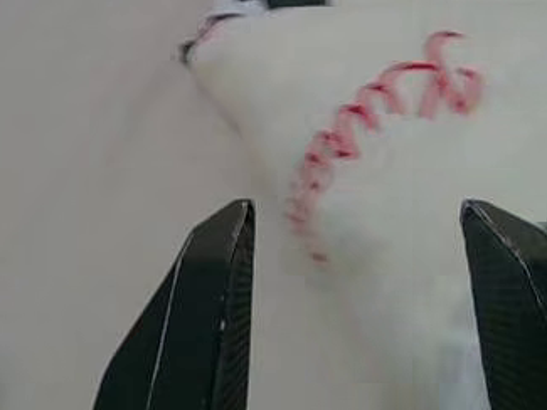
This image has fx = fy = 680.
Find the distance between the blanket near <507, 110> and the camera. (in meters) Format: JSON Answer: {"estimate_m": 0.293}
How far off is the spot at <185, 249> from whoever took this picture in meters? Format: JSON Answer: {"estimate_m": 0.094}
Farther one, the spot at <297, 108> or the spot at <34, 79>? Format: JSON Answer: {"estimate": "spot at <34, 79>"}
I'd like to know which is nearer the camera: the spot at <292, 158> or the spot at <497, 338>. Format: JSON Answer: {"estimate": "spot at <497, 338>"}
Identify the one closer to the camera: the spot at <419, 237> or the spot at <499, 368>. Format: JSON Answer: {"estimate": "spot at <499, 368>"}
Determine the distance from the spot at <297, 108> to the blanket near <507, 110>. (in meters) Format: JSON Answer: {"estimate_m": 0.111}
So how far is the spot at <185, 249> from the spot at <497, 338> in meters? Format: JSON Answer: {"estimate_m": 0.045}
